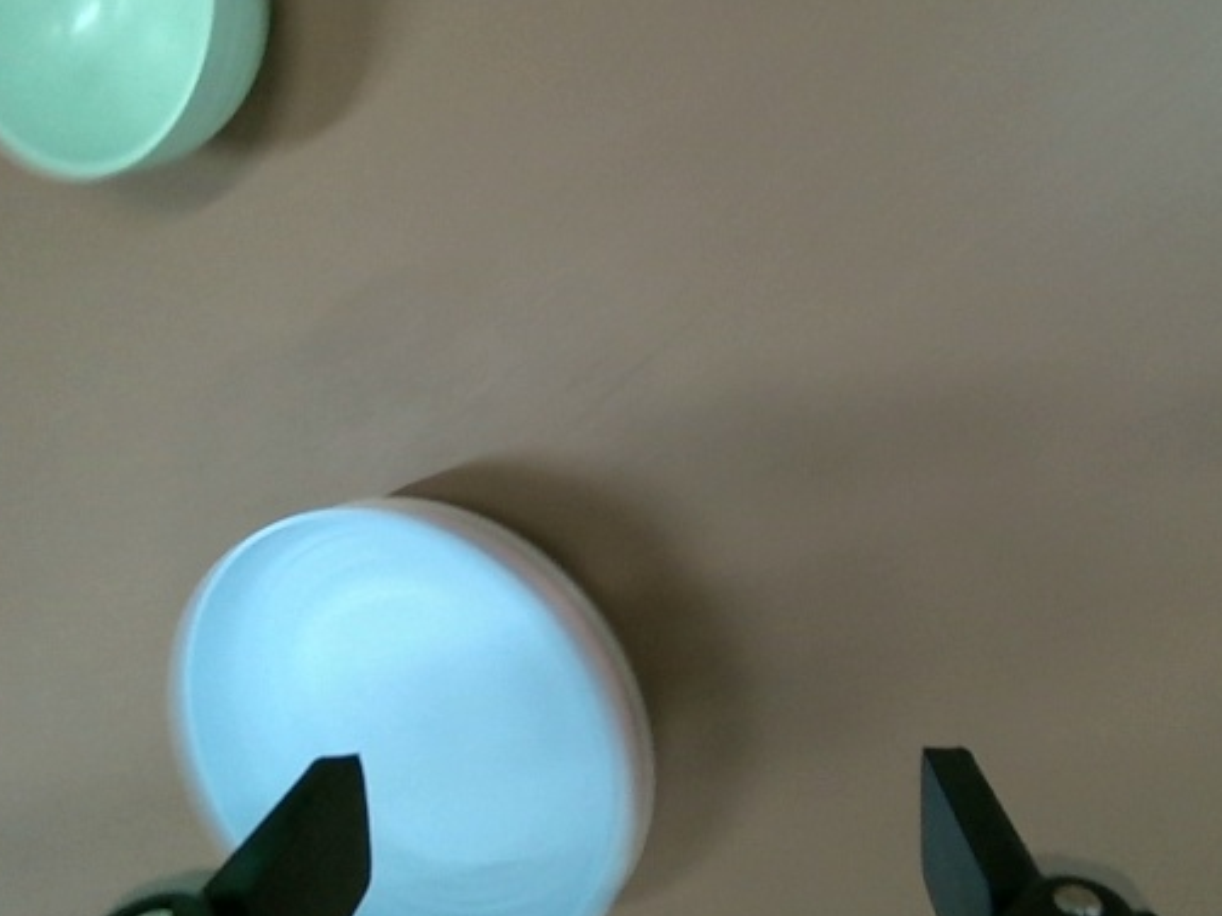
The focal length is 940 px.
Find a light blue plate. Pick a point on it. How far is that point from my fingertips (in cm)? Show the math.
Where the fingertips would meet: at (646, 768), depth: about 16.4 cm
Light blue plate: at (392, 630), depth: about 35.8 cm
Ahead = object depth - fingertip depth = 35.8 - 16.4 = 19.4 cm
Right of the fingertips: about -11.0 cm
Down from the fingertips: about 1.8 cm
Straight-line distance = sqrt(ahead^2 + right^2 + down^2) = sqrt(19.4^2 + (-11.0)^2 + 1.8^2) = 22.4 cm
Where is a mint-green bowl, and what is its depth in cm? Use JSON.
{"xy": [100, 8], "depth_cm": 36.5}
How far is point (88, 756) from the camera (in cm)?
45.8
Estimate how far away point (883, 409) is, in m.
0.32
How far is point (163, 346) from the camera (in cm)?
40.1
